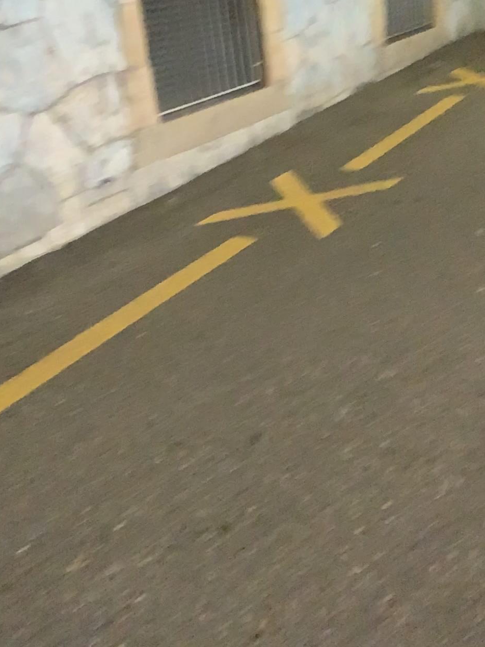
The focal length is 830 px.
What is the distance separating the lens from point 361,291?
3389mm

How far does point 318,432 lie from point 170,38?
307 cm

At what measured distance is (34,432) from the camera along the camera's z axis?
9.02 feet

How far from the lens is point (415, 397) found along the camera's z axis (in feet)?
8.69

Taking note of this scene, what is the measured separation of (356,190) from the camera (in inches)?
181

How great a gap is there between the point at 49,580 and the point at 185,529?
356mm

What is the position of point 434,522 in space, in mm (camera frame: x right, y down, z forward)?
(494, 507, 2156)

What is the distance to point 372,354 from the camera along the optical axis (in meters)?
2.92

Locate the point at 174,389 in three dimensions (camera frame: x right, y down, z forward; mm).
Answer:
(-235, 225, 2880)

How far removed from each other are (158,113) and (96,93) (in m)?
0.48

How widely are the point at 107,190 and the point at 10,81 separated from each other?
0.83m

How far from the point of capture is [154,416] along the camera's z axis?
8.96 ft

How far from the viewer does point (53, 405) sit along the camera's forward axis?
9.51 feet

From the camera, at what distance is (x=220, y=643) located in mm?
1862

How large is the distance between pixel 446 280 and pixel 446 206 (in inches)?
35.8

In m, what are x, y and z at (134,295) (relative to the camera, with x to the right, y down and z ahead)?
(-0.48, -0.12, 3.67)

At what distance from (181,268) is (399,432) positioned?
66.6 inches

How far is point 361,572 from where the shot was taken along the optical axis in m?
2.02
